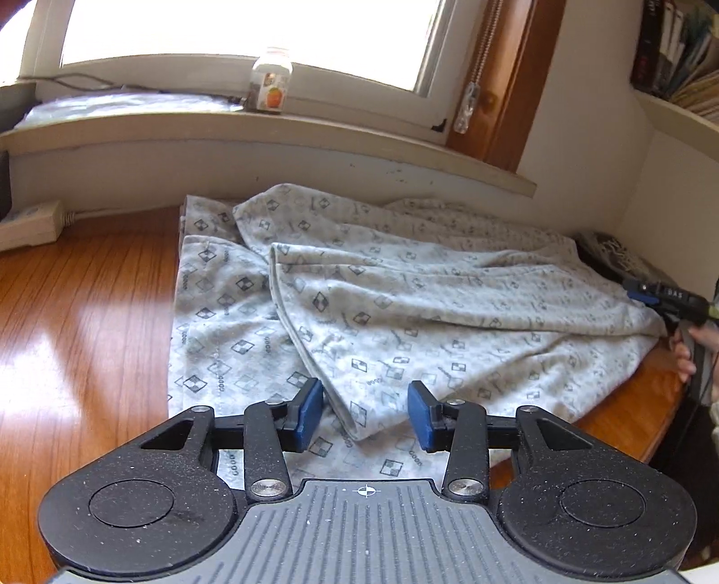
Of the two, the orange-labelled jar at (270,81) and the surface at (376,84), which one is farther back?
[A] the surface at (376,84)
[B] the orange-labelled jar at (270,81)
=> A
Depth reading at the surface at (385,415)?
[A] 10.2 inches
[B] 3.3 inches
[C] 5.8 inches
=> C
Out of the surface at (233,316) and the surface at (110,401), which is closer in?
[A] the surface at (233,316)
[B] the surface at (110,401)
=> B
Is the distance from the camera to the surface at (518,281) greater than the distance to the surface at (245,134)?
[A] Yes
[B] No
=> A
